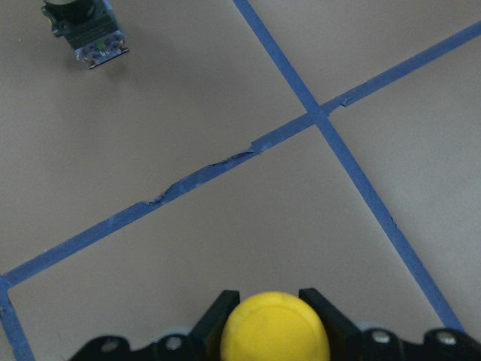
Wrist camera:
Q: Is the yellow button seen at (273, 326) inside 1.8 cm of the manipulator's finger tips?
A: No.
